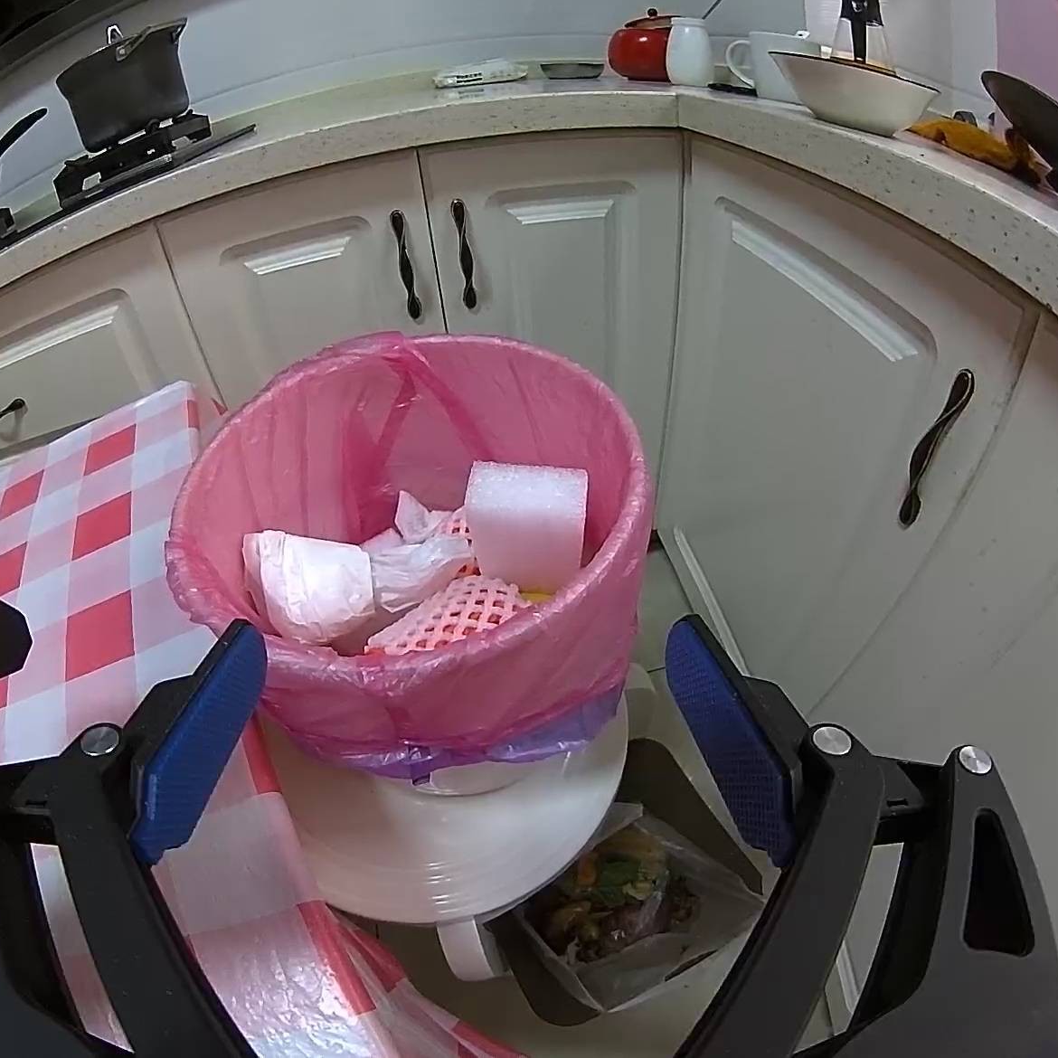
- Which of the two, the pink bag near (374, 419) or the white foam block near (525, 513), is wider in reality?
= pink bag
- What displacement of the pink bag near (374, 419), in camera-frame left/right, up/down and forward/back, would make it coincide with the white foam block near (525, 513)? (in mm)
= right 89, down 56 and back 138
